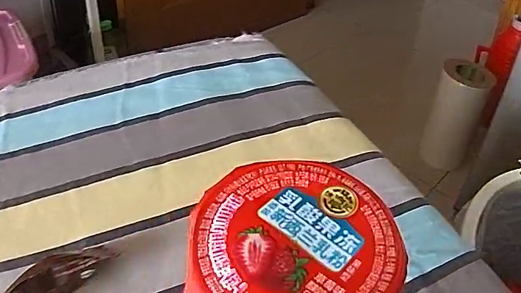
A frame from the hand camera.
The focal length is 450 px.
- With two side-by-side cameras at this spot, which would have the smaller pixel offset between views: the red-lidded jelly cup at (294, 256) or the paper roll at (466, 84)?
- The paper roll
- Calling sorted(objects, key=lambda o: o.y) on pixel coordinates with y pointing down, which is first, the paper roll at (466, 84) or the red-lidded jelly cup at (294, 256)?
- The paper roll
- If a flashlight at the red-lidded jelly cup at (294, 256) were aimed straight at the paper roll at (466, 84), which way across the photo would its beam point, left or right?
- Right
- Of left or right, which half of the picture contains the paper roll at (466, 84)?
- Right
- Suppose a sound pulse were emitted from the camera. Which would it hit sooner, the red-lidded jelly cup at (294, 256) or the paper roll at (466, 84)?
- The red-lidded jelly cup
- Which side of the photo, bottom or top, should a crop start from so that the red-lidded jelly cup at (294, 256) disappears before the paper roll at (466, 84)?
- Bottom
